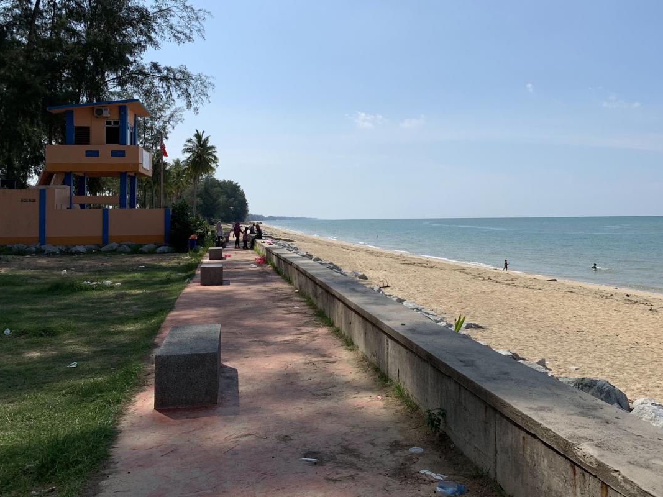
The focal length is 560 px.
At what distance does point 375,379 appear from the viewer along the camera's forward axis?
544cm

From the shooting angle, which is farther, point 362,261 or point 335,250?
point 335,250

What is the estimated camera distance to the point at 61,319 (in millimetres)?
9652

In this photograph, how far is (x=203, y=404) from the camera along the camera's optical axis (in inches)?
193

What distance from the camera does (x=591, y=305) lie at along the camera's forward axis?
57.9 ft

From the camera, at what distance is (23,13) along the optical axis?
1184 inches

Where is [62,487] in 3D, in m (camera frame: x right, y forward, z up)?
(-1.59, 3.37, -1.42)

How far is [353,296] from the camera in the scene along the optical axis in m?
7.21

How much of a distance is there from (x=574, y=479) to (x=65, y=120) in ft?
117

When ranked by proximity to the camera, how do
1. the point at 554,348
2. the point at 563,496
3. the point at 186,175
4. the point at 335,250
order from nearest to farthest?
the point at 563,496
the point at 554,348
the point at 335,250
the point at 186,175

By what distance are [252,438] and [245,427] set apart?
9.9 inches

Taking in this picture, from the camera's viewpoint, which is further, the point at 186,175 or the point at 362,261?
the point at 186,175

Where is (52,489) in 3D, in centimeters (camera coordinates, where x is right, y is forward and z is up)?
(-167, 340, -144)

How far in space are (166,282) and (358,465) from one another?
12.4 m

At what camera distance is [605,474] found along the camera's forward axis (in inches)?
87.4

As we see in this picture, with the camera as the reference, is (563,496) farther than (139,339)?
No

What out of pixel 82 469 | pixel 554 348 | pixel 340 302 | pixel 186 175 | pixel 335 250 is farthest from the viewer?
pixel 186 175

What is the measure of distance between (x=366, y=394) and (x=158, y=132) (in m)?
49.0

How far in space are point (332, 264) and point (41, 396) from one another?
15805mm

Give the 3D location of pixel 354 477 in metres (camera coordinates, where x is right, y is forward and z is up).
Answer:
(0.14, 3.42, -1.40)

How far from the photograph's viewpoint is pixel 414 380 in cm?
457

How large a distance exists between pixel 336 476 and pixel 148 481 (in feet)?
3.74

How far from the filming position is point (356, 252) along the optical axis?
45306 millimetres
